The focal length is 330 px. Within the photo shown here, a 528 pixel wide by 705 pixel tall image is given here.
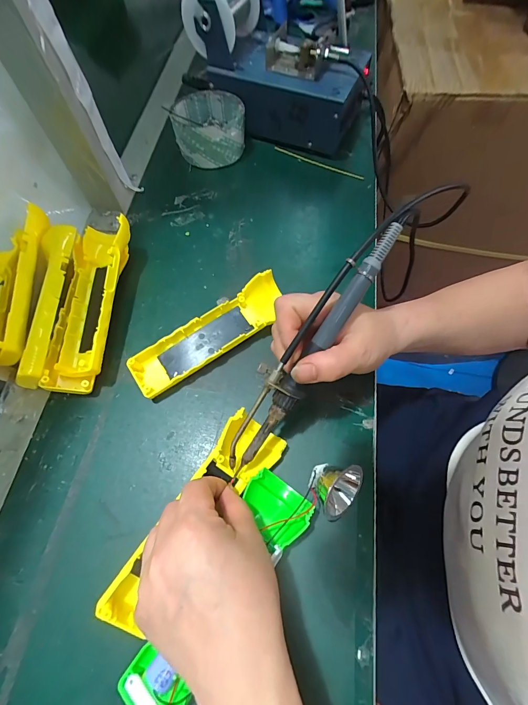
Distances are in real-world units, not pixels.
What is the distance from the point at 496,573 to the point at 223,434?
0.19 m

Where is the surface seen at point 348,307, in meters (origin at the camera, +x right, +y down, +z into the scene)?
(0.058, -0.031, 0.229)

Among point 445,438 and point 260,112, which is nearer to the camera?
point 445,438

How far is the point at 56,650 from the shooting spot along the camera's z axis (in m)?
0.23

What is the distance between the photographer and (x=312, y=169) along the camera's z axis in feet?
1.47

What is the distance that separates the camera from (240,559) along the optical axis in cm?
18.0

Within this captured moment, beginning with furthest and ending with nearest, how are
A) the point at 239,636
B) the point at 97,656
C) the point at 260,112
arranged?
the point at 260,112 > the point at 97,656 > the point at 239,636

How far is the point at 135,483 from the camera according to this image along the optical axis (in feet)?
0.90

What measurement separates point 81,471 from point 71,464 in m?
0.01

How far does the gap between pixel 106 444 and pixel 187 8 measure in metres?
0.49

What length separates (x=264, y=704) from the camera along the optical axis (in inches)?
5.75

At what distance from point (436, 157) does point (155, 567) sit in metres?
0.66

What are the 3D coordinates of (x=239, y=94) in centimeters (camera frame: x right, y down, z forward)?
(-3.1, -33.1, 42.5)

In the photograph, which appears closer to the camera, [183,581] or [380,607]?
[183,581]

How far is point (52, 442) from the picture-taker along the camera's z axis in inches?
11.49

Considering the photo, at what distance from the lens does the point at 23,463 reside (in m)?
0.28

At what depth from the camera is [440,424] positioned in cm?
39.5

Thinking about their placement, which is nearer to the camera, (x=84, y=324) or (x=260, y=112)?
(x=84, y=324)

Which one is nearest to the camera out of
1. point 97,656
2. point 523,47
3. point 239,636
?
point 239,636

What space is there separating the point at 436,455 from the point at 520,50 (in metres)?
0.67

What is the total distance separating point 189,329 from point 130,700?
0.27 m

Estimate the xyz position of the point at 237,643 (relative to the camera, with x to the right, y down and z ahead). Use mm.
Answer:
(-13, 137, 156)

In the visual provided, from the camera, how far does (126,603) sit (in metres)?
0.23
